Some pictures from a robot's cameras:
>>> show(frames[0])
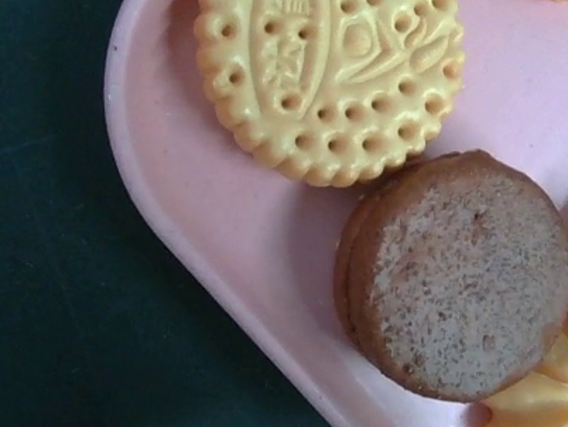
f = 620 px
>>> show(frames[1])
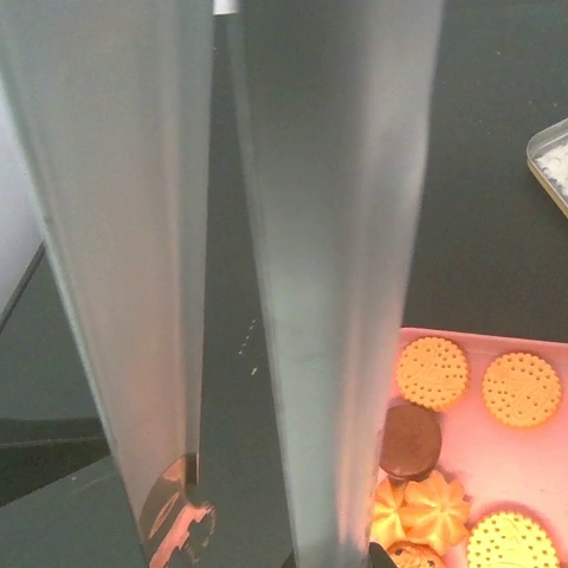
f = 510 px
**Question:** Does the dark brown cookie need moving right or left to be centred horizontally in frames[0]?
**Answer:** Left.

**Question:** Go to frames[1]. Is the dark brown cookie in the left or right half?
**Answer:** Right.

